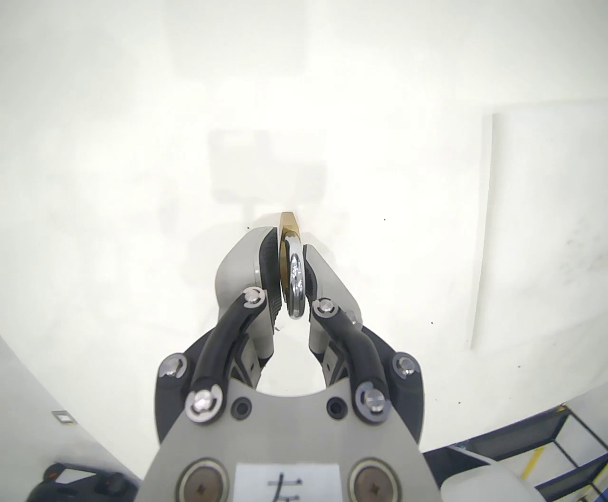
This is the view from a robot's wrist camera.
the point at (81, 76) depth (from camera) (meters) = 0.11
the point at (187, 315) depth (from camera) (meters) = 0.17
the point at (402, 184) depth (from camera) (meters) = 0.14
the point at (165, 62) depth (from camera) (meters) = 0.11
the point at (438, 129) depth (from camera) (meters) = 0.13
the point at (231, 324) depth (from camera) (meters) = 0.08
